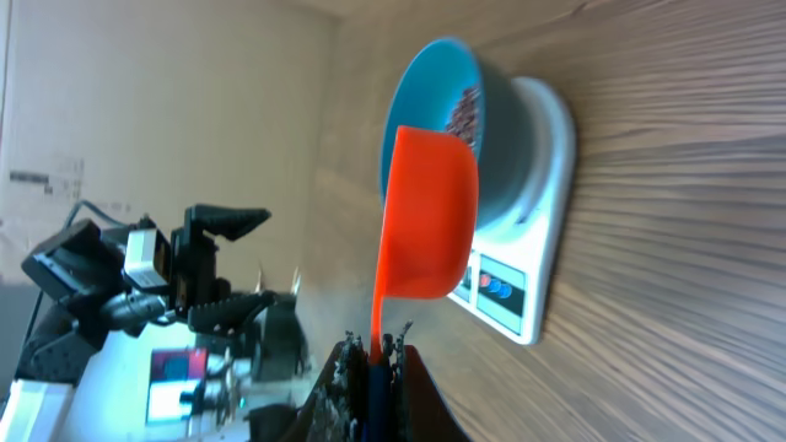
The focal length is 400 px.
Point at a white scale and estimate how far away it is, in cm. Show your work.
Location: (500, 292)
Endpoints: (490, 326), (558, 97)
Apparent size = sqrt((558 - 490)**2 + (326 - 97)**2) = 239 px
True size ~ 20.2 cm
Distance from the camera = focal length * true size / apparent size = 400 * 20.2 / 239 = 33.8 cm
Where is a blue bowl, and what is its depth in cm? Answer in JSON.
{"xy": [446, 69], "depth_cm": 35.7}
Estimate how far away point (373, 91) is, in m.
0.753
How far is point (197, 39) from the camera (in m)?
0.871
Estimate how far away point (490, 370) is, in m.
0.378
